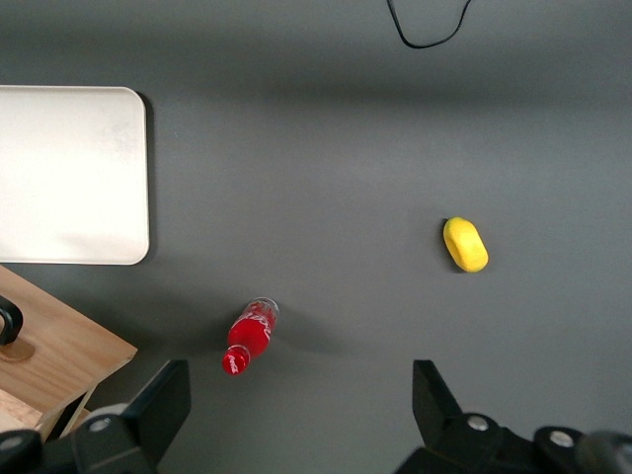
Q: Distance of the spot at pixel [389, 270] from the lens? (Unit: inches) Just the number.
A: 23.5
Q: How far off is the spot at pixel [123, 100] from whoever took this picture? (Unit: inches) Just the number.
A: 22.5
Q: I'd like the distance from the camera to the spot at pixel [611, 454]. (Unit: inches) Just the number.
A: 3.9
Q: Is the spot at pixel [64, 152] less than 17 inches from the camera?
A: no
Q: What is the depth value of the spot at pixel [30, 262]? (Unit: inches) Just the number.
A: 23.6
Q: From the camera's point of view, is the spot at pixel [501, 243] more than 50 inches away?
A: no
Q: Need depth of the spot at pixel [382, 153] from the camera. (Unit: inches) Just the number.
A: 22.7
